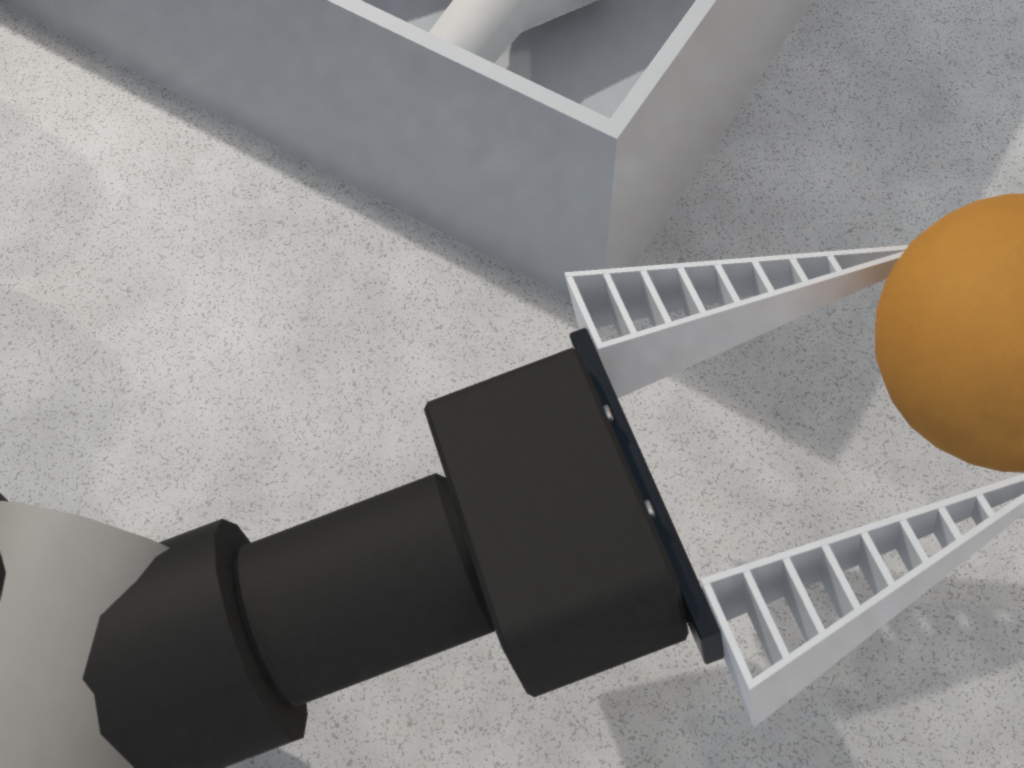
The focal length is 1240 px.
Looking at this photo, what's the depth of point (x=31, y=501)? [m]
0.491 m
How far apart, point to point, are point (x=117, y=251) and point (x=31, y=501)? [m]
0.117 m
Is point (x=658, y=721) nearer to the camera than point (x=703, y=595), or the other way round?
point (x=703, y=595)
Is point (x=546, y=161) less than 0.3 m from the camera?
no
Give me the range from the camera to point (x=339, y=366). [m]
0.515 m
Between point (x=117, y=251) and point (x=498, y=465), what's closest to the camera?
point (x=498, y=465)
